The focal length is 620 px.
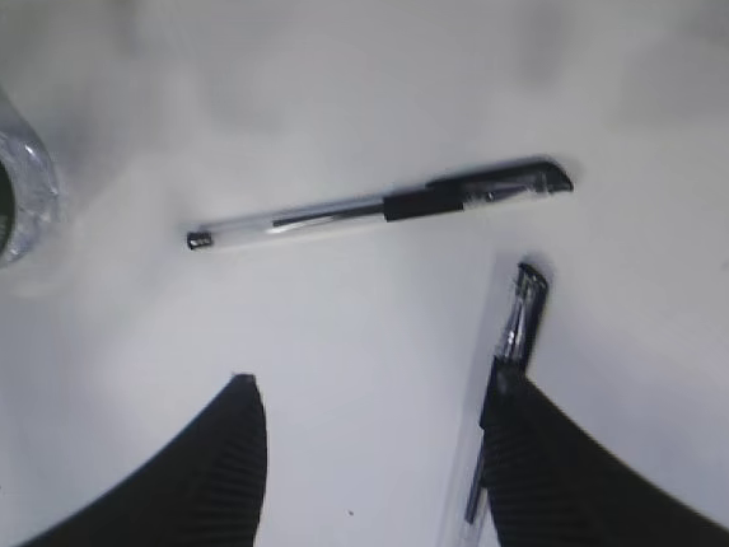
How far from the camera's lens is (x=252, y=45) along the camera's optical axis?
24.3cm

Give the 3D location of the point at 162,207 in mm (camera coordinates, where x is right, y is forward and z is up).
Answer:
(-85, 265, 28)

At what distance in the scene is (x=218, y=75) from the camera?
0.815ft

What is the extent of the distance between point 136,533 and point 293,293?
19.1 centimetres

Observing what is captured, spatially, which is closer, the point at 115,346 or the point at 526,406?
the point at 526,406

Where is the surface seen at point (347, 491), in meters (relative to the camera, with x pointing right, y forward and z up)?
(-0.007, 0.274, -0.095)

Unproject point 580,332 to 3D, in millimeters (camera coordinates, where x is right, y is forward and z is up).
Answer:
(82, 238, -23)

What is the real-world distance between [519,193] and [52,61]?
199 millimetres

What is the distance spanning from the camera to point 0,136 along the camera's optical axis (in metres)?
0.261

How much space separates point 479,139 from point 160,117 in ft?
0.424

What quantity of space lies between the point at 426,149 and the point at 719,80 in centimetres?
10.2

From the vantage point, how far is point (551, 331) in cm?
24.0

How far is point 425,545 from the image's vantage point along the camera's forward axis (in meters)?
0.272

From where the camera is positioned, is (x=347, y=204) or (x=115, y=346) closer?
(x=347, y=204)

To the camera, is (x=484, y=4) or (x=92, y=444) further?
(x=92, y=444)

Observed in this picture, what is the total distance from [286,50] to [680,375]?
193mm

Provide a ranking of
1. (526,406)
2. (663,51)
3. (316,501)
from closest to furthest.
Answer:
1. (526,406)
2. (663,51)
3. (316,501)

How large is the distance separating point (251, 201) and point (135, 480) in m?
0.183

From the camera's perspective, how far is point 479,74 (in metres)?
0.227

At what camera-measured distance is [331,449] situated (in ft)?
0.891

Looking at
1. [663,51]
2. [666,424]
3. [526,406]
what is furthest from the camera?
[666,424]

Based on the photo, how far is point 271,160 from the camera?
25.0 cm

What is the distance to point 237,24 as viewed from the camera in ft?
0.796
